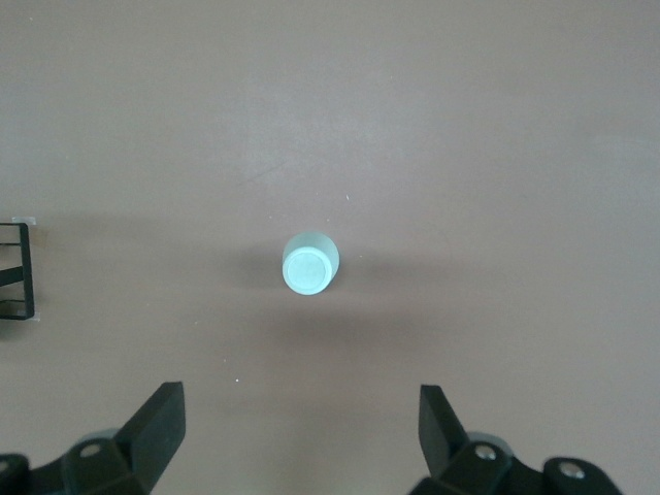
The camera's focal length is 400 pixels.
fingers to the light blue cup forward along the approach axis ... 29 cm
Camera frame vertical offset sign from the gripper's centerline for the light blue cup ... up
